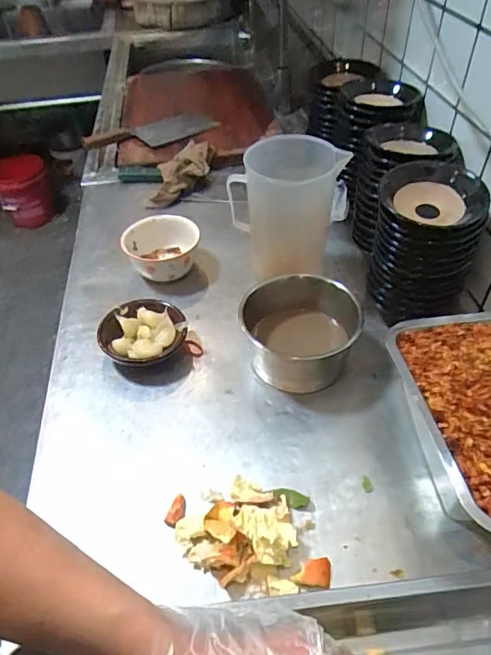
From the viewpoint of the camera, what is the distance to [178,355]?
68.0 centimetres

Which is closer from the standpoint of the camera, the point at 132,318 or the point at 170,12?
the point at 132,318

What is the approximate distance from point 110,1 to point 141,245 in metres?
1.752

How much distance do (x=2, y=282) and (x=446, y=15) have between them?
215.1cm

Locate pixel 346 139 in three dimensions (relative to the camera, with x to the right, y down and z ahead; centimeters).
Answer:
(16.8, -31.2, 79.0)

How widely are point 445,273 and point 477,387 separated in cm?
17.6

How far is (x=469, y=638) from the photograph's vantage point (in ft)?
1.371

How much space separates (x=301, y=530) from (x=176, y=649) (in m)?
0.232

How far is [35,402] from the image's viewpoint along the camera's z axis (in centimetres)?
195.6

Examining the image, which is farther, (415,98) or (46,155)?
(46,155)

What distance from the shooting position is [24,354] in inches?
79.32

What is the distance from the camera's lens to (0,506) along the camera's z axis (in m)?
0.304

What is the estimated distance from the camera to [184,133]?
3.588ft

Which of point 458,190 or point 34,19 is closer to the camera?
point 458,190

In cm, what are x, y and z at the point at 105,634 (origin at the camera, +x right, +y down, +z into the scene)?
(-8.4, 18.5, 28.7)

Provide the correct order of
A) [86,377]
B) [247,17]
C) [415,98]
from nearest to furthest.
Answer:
[86,377]
[415,98]
[247,17]

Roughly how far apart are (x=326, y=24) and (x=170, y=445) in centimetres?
170.5

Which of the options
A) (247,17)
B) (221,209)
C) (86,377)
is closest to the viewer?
(86,377)

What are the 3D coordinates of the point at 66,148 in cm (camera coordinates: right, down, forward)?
(-90.6, -90.6, 240.0)

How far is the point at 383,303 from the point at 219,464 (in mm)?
328

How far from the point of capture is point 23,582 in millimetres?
288

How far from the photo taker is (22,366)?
2.004m

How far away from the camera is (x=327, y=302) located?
0.683 metres
